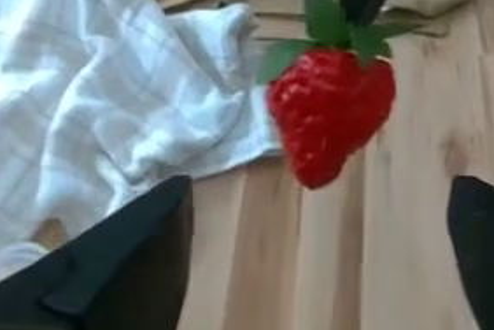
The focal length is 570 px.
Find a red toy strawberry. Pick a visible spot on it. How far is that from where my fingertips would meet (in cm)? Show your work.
Where the fingertips would meet: at (333, 206), depth ≈ 11.0 cm
Red toy strawberry: at (330, 74), depth ≈ 14.1 cm
Ahead = object depth − fingertip depth = 14.1 − 11.0 = 3.1 cm
Right of the fingertips ≈ 0.2 cm
Down from the fingertips ≈ -2.7 cm
Total distance = √(ahead² + right² + down²) = √(3.1² + 0.2² + (-2.7)²) = 4.1 cm
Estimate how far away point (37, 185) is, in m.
0.407
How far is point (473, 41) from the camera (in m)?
0.482
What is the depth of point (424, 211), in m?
0.400
